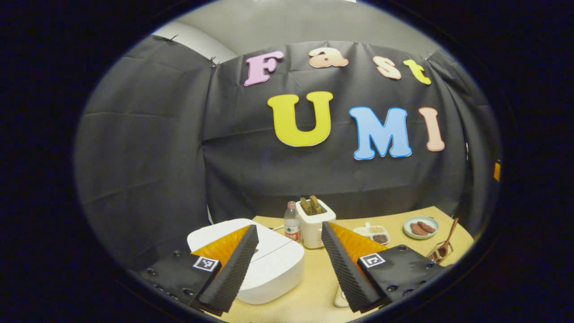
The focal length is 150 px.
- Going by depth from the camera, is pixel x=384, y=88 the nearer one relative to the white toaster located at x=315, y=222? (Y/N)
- N
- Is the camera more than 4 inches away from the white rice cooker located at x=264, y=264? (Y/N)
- Y
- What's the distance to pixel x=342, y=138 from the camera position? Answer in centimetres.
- around 71.4 centimetres
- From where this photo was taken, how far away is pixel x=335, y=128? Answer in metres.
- around 0.718 metres
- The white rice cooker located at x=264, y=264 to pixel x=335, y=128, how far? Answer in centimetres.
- around 73.8 centimetres
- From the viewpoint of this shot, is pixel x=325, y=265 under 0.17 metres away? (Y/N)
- N
